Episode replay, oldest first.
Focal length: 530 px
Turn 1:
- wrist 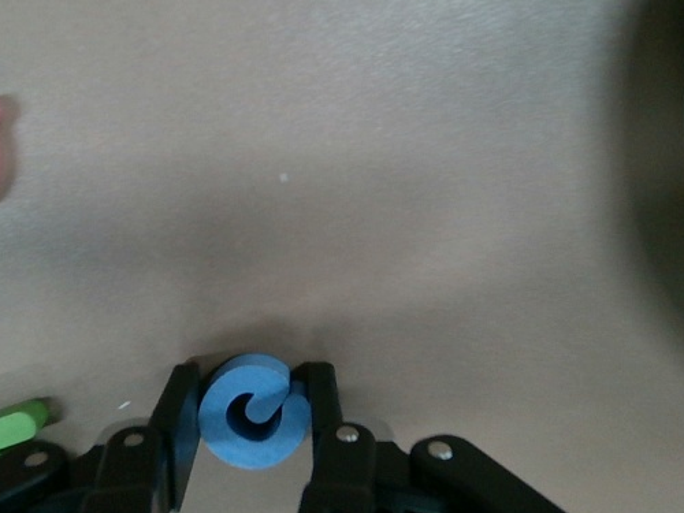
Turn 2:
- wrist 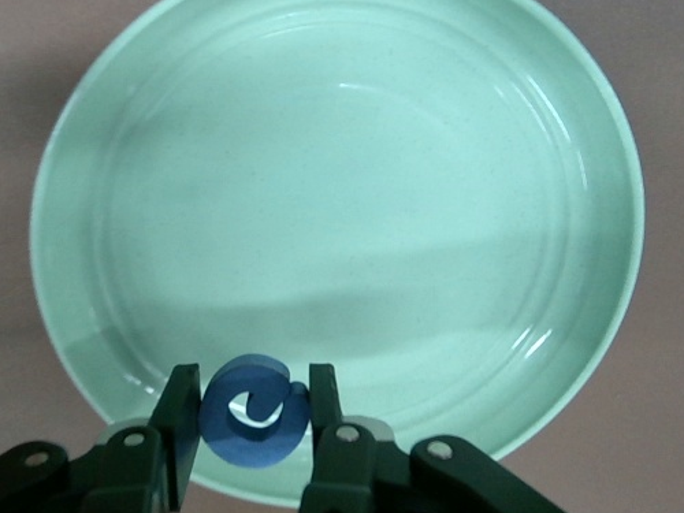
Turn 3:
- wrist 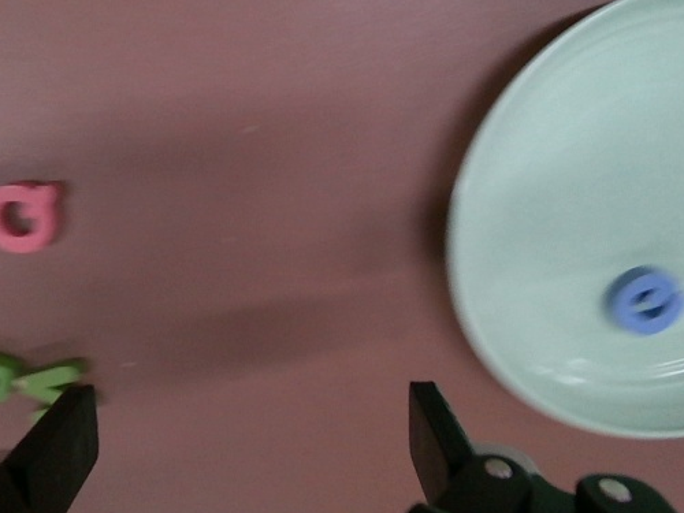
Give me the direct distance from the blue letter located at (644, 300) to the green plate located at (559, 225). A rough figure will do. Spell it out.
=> two inches
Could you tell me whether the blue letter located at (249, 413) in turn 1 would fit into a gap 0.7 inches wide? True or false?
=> false
